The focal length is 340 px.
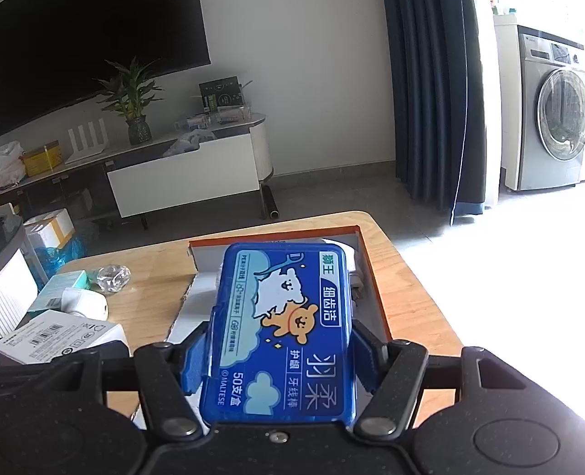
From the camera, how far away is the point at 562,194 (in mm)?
1409

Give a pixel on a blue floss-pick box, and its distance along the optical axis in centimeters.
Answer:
[283, 329], 11.6 centimeters

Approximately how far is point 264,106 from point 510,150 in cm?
125.4

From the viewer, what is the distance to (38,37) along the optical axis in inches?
44.96

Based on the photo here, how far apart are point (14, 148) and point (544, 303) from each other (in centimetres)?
234.1

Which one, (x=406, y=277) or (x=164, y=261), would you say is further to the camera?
(x=164, y=261)

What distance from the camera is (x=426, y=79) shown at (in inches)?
46.62

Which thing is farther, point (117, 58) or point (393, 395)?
point (117, 58)

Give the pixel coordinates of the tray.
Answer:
[372,292]

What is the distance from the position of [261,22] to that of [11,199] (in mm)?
1488

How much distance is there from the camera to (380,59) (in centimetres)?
151.7

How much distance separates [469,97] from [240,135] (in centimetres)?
89.6

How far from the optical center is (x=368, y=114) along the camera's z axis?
5.433ft

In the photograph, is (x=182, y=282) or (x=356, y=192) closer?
(x=182, y=282)

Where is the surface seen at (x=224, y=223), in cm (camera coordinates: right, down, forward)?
(-30.7, -6.5, 152.6)

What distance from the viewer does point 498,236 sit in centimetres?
116.4

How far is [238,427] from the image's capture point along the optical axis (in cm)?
5.6

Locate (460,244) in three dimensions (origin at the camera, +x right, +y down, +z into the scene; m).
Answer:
(0.619, 0.023, 1.150)

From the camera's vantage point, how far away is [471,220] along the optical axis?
128.7cm
